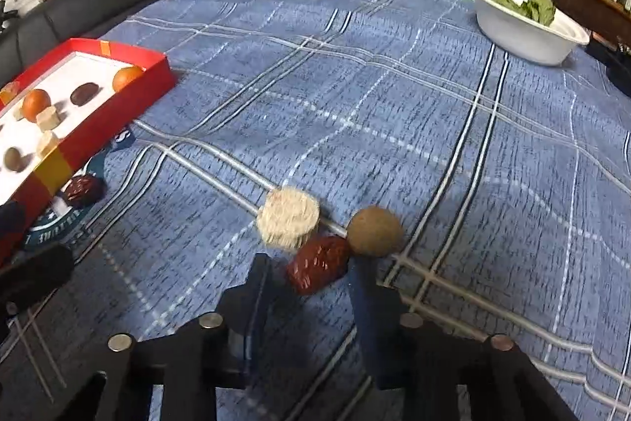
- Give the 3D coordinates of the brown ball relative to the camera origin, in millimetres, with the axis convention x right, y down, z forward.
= (27, 16, 122)
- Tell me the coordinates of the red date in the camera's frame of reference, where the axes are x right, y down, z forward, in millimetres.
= (4, 28, 119)
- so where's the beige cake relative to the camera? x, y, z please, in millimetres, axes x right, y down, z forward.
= (-8, 13, 128)
